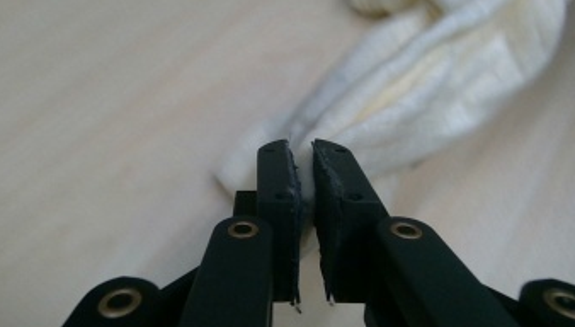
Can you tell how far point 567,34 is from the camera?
Looks like 216 millimetres.

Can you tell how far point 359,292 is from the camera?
Looks like 82 millimetres.

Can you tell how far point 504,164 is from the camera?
Looks like 179 millimetres.

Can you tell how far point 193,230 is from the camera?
Looks like 163 millimetres.

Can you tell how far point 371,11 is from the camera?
Looks like 218 millimetres.

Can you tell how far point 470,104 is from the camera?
Looks like 133 millimetres.

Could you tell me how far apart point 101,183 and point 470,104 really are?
Around 161 millimetres, point to point.

